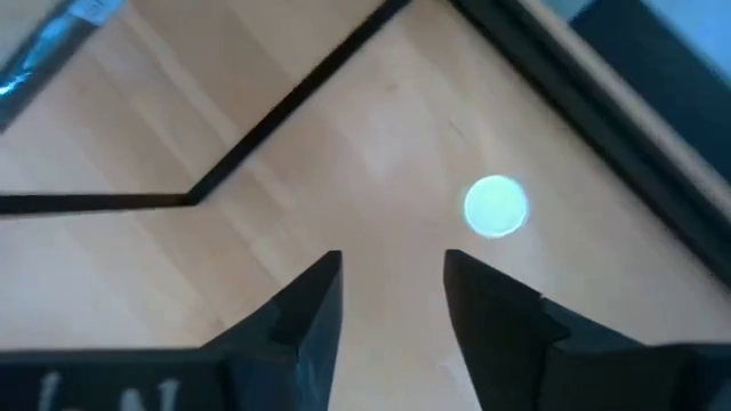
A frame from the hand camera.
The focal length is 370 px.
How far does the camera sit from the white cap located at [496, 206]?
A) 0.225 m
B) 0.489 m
A)
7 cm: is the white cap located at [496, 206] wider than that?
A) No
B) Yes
A)
